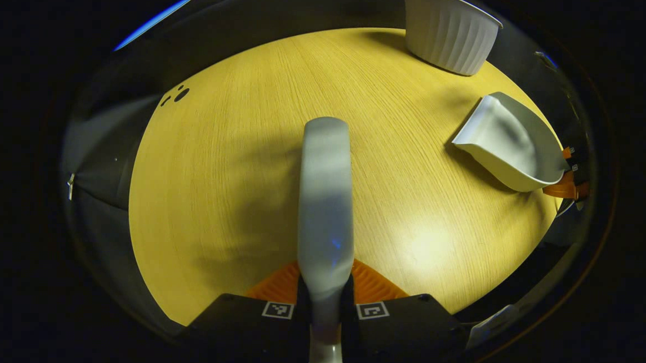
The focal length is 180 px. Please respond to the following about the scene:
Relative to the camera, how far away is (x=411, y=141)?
0.575 feet

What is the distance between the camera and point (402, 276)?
0.139 meters

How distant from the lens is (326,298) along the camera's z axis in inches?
3.53

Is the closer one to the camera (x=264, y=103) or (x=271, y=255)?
(x=271, y=255)

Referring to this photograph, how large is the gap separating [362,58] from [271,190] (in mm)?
287

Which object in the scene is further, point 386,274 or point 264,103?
point 264,103

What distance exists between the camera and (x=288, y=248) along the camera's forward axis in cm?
16.3

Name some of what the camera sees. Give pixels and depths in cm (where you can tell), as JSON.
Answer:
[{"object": "dustpan", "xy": [509, 142]}, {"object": "bin", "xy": [449, 28]}, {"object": "round wooden table", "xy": [234, 158], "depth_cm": 20.1}, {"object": "small broom", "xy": [325, 198]}]

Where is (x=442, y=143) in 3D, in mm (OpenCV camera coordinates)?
(141, -50, 170)

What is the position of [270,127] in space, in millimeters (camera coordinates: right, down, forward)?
(-66, -77, 207)

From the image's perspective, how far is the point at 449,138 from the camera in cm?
17.1

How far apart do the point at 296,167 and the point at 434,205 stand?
6.01 inches

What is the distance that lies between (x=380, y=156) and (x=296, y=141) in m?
0.095

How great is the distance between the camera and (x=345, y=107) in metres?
0.200

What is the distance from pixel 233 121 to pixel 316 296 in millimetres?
258

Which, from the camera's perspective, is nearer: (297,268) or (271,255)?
(297,268)

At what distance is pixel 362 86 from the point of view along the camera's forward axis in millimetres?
210

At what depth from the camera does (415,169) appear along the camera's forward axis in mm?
167
